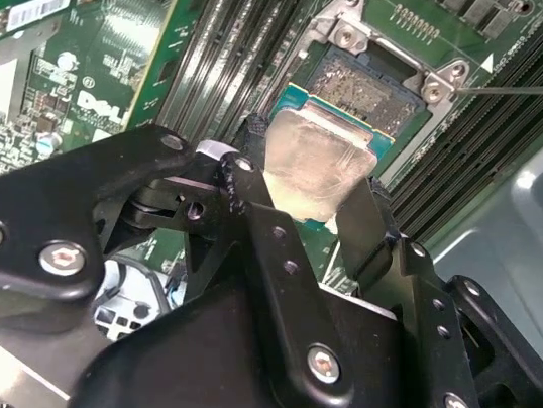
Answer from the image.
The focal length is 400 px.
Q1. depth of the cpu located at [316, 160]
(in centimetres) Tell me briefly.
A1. I'd estimate 14.3 cm.

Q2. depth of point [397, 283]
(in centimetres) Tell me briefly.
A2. I'd estimate 10.5 cm.

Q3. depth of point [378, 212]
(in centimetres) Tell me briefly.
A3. I'd estimate 13.3 cm.

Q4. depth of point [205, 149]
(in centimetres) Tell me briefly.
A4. I'd estimate 12.3 cm.

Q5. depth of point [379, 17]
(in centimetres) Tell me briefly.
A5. I'd estimate 15.7 cm.

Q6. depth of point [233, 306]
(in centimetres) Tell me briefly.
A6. I'd estimate 7.3 cm.

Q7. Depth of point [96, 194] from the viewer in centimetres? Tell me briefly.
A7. About 7.7 cm from the camera.

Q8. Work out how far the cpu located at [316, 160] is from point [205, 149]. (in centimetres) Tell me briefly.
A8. I get 4.1 cm.

